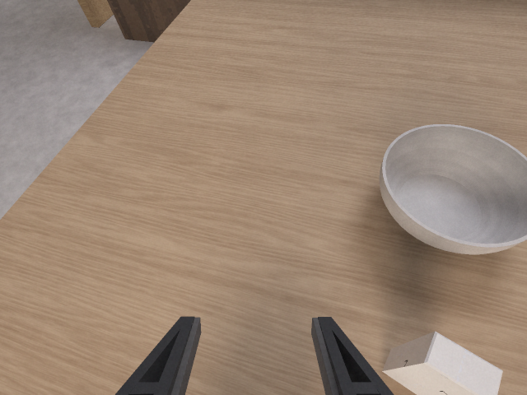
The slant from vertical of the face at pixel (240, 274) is 90°.
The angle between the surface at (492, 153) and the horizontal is 79°.
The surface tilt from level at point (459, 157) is 54°.
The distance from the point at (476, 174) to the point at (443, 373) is 17.6cm.
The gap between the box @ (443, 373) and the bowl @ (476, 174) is 6.5cm.
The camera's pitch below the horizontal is 57°.
